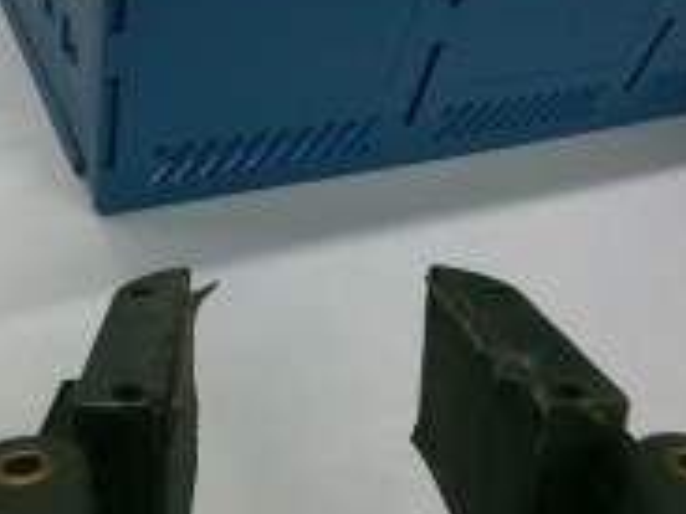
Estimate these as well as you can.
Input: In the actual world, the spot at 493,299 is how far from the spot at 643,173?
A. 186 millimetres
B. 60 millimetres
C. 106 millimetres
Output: A
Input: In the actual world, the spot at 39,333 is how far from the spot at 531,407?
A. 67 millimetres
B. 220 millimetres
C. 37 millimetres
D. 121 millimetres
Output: D
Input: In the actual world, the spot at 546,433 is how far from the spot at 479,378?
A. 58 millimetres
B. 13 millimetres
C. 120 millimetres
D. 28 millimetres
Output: B
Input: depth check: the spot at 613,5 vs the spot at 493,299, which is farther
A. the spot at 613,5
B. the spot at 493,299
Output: A
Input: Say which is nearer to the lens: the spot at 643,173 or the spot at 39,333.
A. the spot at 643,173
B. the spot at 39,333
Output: B
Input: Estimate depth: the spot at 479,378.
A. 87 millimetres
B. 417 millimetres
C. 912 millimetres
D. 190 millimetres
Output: A
